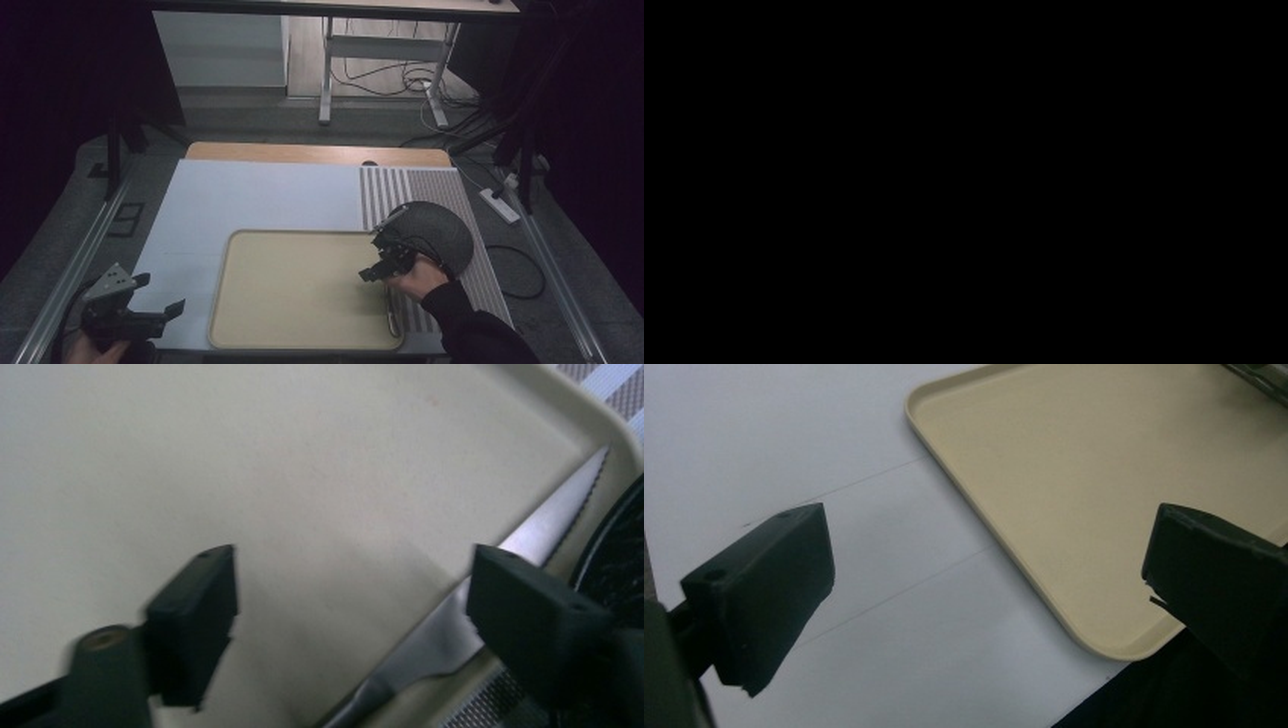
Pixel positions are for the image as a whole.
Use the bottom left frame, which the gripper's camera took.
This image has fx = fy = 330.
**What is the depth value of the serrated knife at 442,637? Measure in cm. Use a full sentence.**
The distance from the camera to the serrated knife at 442,637 is 12.3 cm.

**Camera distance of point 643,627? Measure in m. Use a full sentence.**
Point 643,627 appears at a camera distance of 0.098 m.

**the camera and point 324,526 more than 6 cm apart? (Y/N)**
Y.

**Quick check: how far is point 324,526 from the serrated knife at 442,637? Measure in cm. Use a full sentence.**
In the real scene, point 324,526 and the serrated knife at 442,637 are separated by 6.2 cm, point to point.

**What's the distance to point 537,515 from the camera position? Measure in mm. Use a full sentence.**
The depth of point 537,515 is 122 mm.

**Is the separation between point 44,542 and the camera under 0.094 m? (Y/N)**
N.

